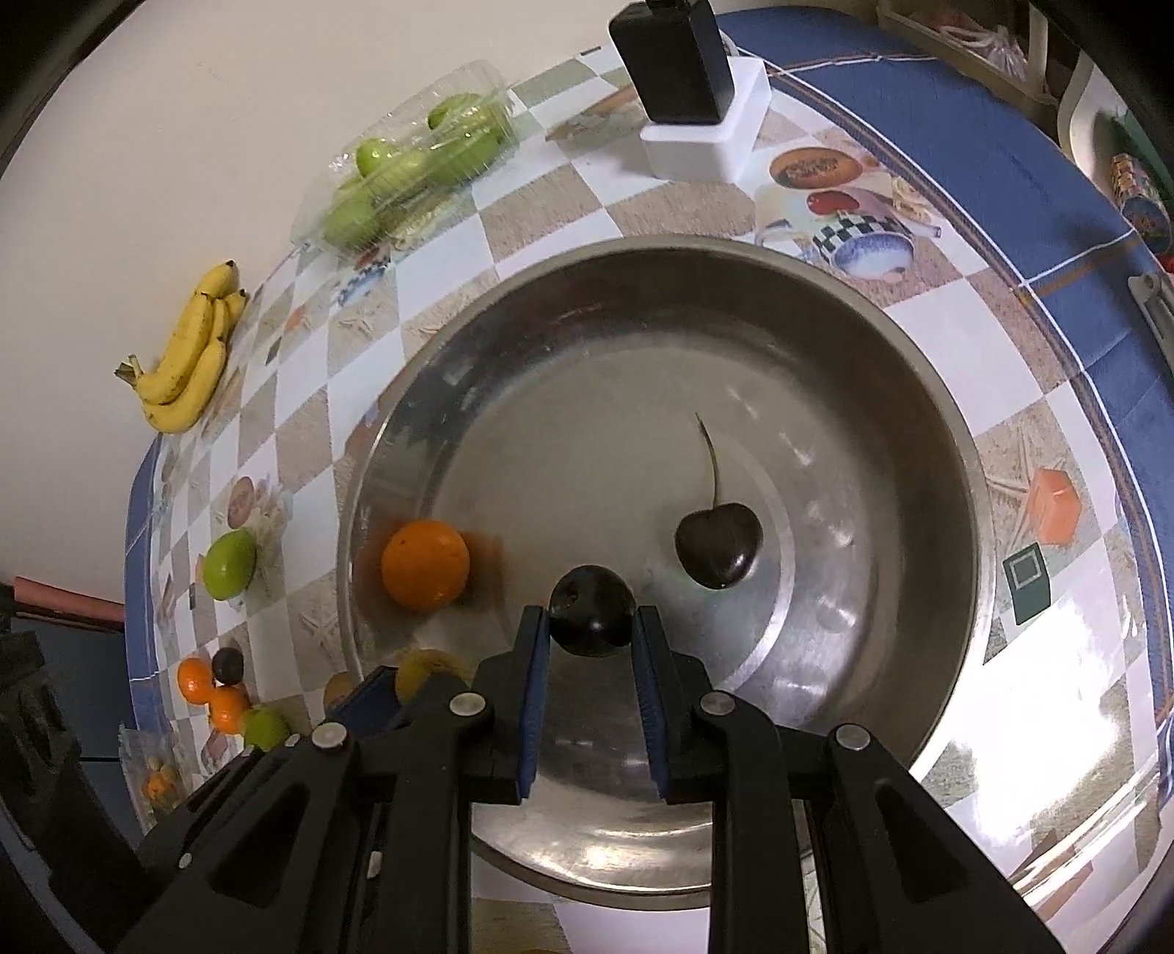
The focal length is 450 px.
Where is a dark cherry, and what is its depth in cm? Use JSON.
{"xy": [719, 541], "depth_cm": 12.6}
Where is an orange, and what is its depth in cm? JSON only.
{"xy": [425, 555], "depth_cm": 15.7}
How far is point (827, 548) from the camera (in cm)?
13.2
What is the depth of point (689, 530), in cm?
13.3
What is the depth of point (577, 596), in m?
0.122
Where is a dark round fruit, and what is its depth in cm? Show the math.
Pixel: (593, 604)
Edge pixels: (585, 656), (597, 566)
Apparent span = √((597 − 585)² + (656 − 566)²) = 91 px
Real span ≈ 2.6 cm
Distance = focal length × real span ÷ apparent span = 450 × 2.6 ÷ 91 = 12.9 cm
